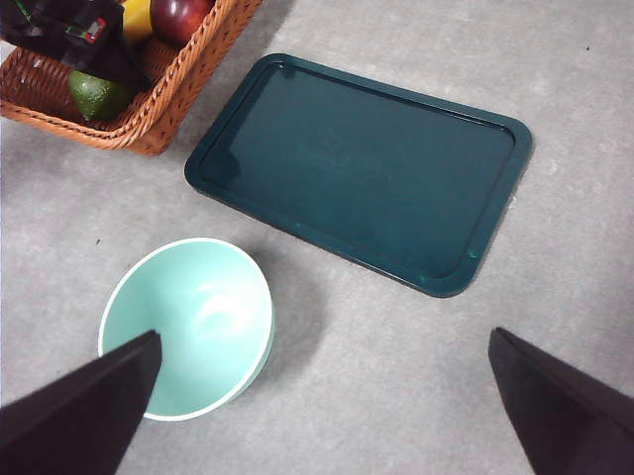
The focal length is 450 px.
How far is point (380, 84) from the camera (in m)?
0.404
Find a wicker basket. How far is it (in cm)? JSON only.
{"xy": [159, 110], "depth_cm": 37.4}
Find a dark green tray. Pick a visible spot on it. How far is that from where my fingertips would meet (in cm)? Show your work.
Where the fingertips would meet: at (328, 343), depth ≈ 12.3 cm
Dark green tray: at (367, 168), depth ≈ 37.4 cm
Ahead = object depth - fingertip depth = 37.4 - 12.3 = 25.1 cm
Right of the fingertips ≈ 3.4 cm
Down from the fingertips ≈ -8.7 cm
Total distance = sqrt(ahead^2 + right^2 + down^2) = sqrt(25.1^2 + 3.4^2 + (-8.7)^2) = 26.8 cm
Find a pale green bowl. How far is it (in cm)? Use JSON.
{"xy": [189, 328], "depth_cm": 34.4}
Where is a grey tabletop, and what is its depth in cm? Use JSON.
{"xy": [396, 376], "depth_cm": 30.7}
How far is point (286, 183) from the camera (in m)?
0.384
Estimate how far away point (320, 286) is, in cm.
34.4
